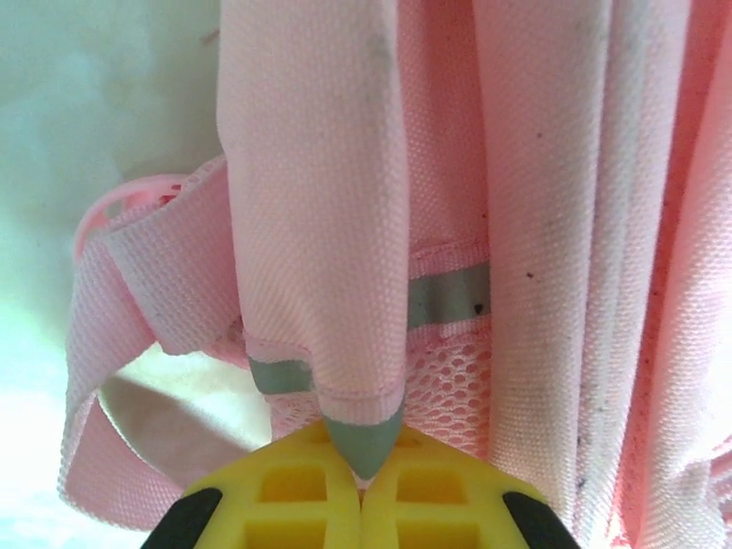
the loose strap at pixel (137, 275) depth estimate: 3.4 in
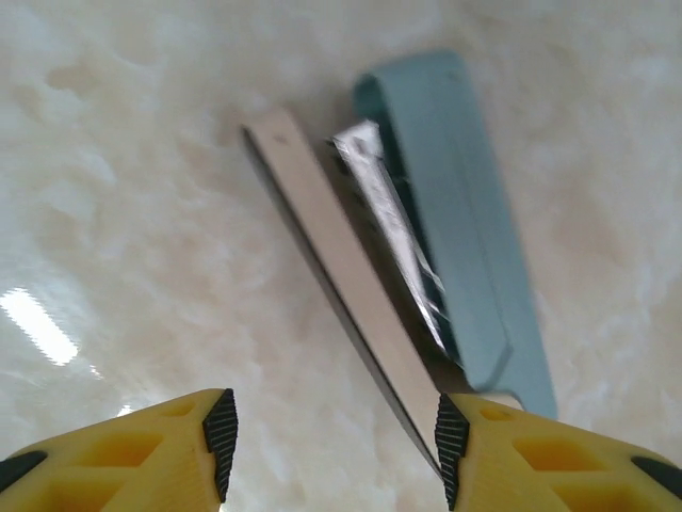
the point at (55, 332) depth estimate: 5.6 in
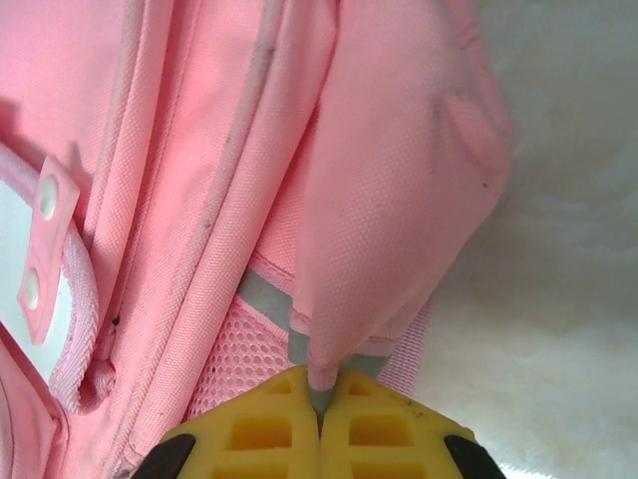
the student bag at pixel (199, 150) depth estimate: 4.2 in
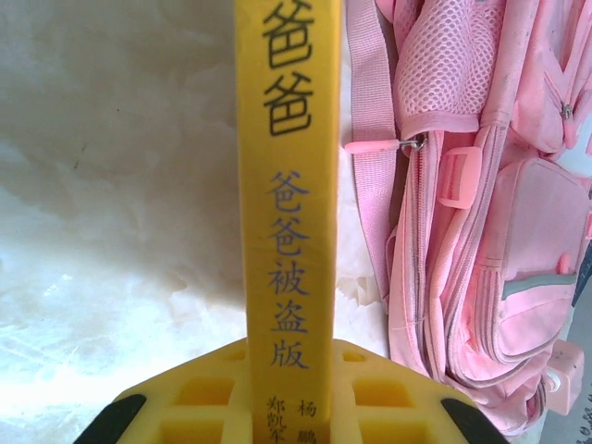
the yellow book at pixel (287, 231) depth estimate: 2.0 in
